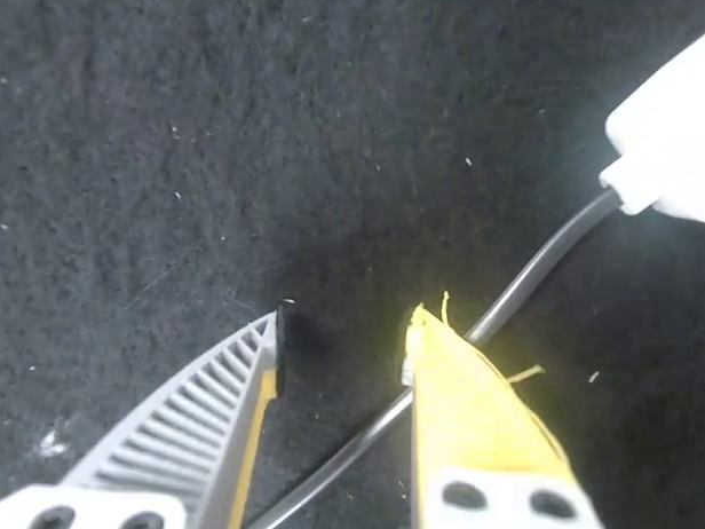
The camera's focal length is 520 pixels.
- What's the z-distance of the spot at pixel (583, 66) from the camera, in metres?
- 0.120 metres, roughly.
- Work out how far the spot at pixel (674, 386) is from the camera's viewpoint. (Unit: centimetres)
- Close to 13.3 centimetres.
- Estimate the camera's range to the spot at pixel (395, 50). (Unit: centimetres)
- Approximately 11.7 centimetres.
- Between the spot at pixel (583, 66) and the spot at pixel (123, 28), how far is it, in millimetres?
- I get 103 millimetres.
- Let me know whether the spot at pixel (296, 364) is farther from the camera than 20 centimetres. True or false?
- False
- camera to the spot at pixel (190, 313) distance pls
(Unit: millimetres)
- It's about 125 millimetres away.
